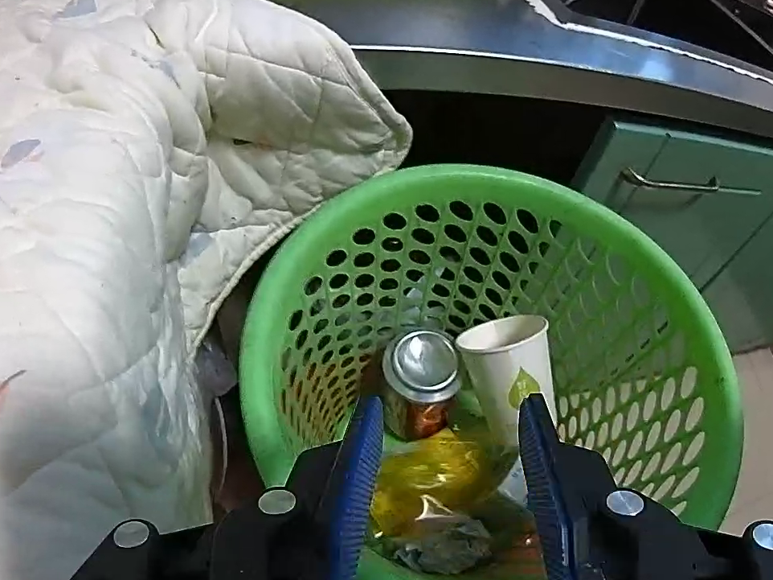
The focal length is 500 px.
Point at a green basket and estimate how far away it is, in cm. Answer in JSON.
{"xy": [443, 247], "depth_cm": 35.5}
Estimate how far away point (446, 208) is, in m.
0.32
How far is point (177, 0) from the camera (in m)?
0.24
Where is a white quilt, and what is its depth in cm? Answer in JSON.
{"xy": [24, 254], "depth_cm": 13.1}
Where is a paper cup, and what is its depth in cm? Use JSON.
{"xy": [506, 352], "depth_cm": 33.7}
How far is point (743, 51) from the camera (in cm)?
56.8
